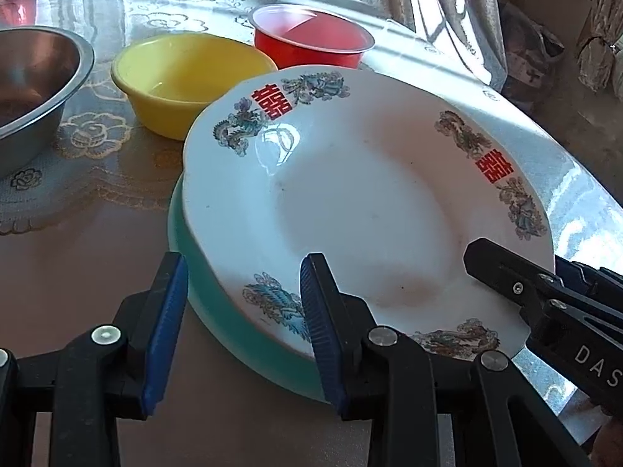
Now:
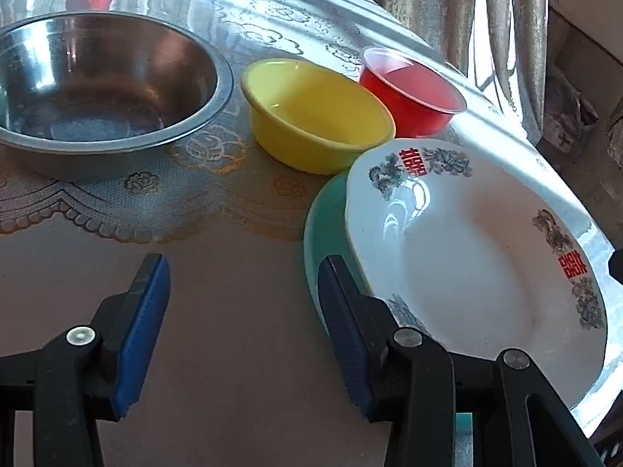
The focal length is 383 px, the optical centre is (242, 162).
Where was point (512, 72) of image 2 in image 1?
[464, 15]
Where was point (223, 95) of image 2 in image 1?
[79, 78]
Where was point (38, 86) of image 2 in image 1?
out of view
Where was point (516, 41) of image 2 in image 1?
out of view
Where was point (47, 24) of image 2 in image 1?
out of view
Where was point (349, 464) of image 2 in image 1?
[228, 445]
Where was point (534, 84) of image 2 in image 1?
[489, 23]
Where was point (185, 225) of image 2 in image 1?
[60, 211]
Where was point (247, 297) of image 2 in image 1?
[114, 272]
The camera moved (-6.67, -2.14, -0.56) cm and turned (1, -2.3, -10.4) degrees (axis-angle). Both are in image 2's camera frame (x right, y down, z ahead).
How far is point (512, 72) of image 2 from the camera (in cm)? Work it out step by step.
Same point in image 1: (464, 15)
Lens distortion: too large to triangulate
Depth by eye ≈ 108.6 cm
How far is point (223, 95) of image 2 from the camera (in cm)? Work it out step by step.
Same point in image 1: (79, 78)
Lens distortion: too large to triangulate
Depth by eye ≈ 21.3 cm
